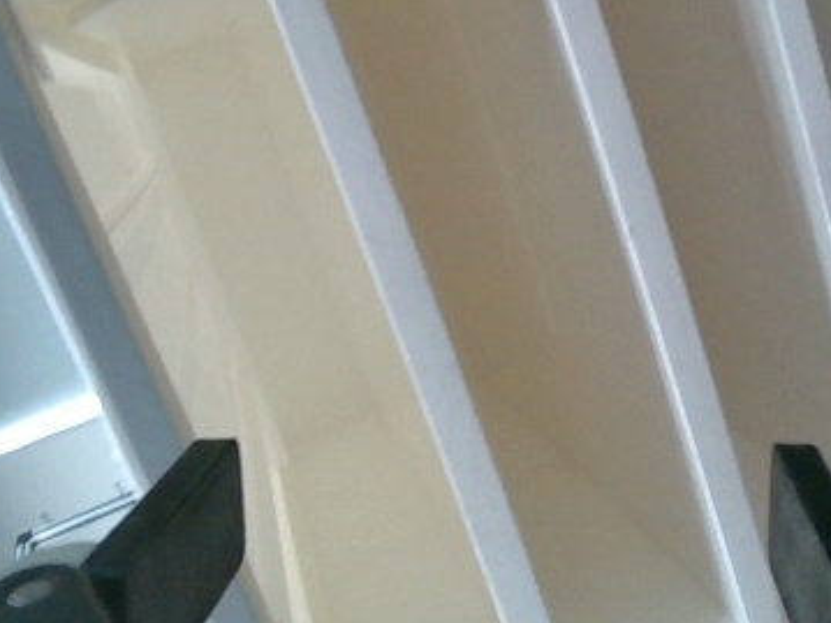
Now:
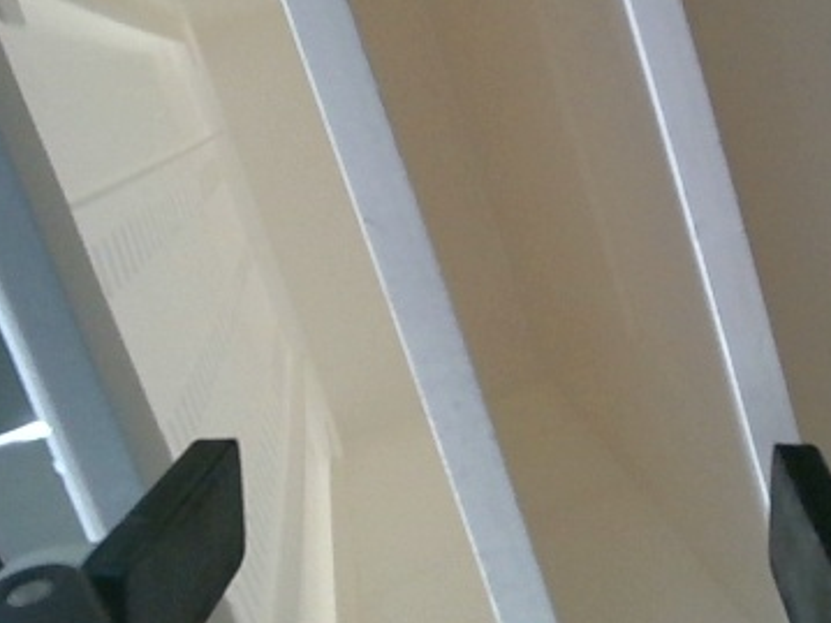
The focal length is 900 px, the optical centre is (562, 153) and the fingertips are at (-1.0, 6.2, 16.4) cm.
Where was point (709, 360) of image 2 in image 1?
[643, 347]
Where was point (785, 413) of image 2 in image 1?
[709, 388]
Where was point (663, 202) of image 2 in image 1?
[595, 209]
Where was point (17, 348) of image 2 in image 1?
[82, 357]
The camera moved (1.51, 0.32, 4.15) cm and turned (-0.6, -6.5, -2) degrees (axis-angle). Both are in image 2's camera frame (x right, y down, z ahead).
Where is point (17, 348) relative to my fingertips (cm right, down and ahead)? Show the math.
In image 1: (82, 357)
Lens distortion: small
Without the rotation = (82, 357) rotated by (0.6, 6.5, 2) degrees = (201, 323)
Parallax in x = 201 − 17 = 184 px
Pixels from centre = 201 − 562 = -361 px
Depth = (focal length × move right − pixels from centre × move ahead) / parallax = (900 × 1.51 − (-361) × 4.15) / 184 = (1359 − (-1498.15)) / 184 = 2857.15 / 184 = 15.5 cm
Right of the camera = (x − centre x) × depth / focal length = (17 − 562) × 15.5 / 900 = -9.4 cm
Down from the camera = (y − centre y) × depth / focal length = (348 − 153) × 15.5 / 900 = 3.4 cm
From the fingertips = (right, down, depth) − fingertips = (-9.4, 3.4, 15.5) − (-1.0, 6.2, 16.4) = (-8.4, -2.8, -0.9) cm
Between the fingers? no
